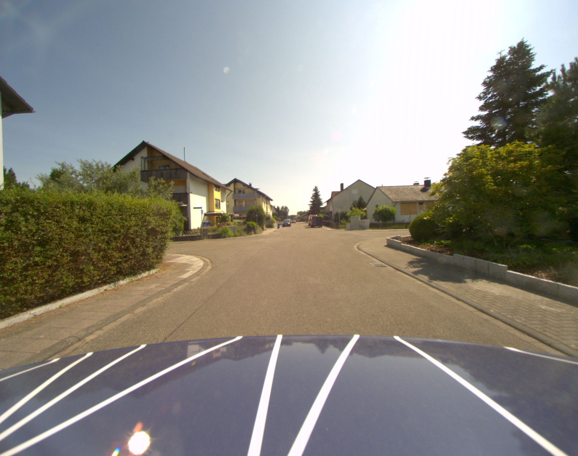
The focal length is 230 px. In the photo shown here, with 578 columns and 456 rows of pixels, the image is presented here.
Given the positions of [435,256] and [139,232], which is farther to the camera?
[435,256]

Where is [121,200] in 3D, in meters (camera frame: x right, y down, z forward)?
(-4.95, -0.80, 6.47)

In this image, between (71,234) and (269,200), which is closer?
(71,234)

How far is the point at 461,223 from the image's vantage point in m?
8.09

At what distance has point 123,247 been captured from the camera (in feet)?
18.0

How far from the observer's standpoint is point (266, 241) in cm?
1781

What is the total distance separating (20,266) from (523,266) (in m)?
10.0

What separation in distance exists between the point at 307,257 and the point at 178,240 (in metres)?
15.8

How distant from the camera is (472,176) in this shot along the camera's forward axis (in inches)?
289

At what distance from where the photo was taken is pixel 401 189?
34220 mm

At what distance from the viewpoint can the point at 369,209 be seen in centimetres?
3976

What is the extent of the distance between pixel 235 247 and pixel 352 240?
8.06 metres

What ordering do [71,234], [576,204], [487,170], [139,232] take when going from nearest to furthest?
[71,234] < [139,232] < [487,170] < [576,204]

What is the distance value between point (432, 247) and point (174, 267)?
10420mm

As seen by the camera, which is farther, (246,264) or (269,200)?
(269,200)

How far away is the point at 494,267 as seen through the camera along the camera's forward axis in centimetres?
603

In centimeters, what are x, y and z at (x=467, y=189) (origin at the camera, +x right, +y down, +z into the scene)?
(574, -127, 756)

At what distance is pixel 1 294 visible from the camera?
129 inches

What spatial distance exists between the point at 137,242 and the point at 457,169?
10.3 meters

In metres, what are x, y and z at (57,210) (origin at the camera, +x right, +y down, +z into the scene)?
(-4.18, -0.32, 3.91)

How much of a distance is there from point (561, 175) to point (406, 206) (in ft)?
80.1

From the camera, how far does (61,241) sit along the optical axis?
3.98 metres

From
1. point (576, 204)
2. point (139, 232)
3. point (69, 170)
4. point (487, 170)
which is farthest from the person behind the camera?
point (576, 204)
